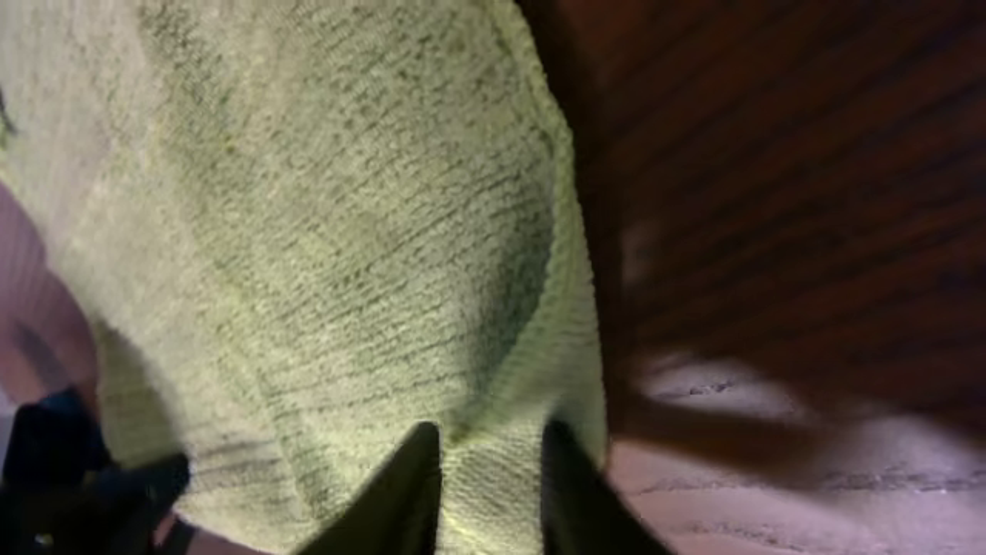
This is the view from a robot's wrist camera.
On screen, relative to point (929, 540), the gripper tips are higher.
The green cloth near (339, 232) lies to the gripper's left.
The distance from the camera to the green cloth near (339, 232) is 11.3 centimeters.
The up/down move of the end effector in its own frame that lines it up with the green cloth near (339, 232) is 3.3 centimeters up.
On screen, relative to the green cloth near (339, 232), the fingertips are lower.
